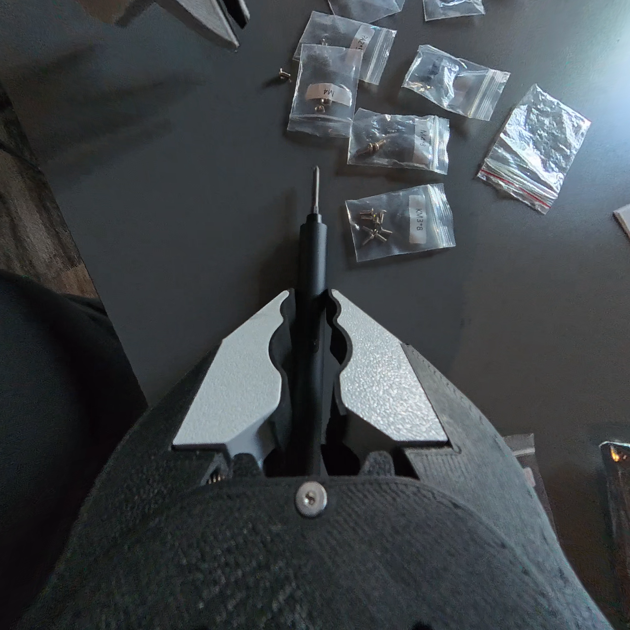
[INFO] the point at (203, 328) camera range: 15.3 cm
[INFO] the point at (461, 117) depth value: 17.4 cm
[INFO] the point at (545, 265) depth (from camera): 16.1 cm
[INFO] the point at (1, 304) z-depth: 16.9 cm
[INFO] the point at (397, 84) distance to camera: 17.6 cm
